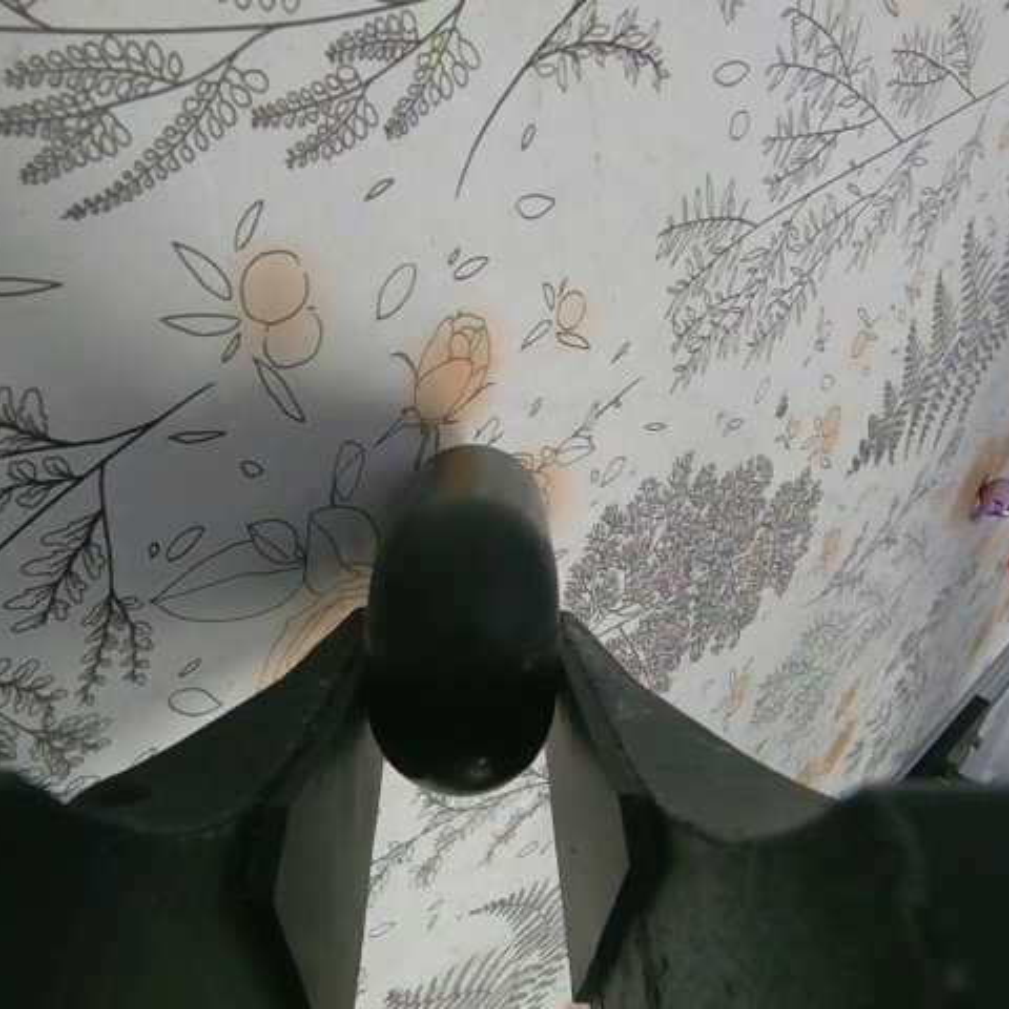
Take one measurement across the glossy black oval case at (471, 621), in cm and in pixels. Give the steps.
True size ≈ 2.2 cm
Edges: (366, 621), (558, 621)
Size in pixels = 558 - 366 = 192 px
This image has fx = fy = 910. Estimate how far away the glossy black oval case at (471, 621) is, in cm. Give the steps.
Distance from the camera = focal length · true size / size in pixels = 910 · 2.2 / 192 = 10.4 cm
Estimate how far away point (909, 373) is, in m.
0.30
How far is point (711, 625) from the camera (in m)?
0.27
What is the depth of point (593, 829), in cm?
9.0
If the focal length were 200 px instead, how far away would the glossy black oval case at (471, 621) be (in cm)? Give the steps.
Distance from the camera = focal length · true size / size in pixels = 200 · 2.2 / 192 = 2.3 cm
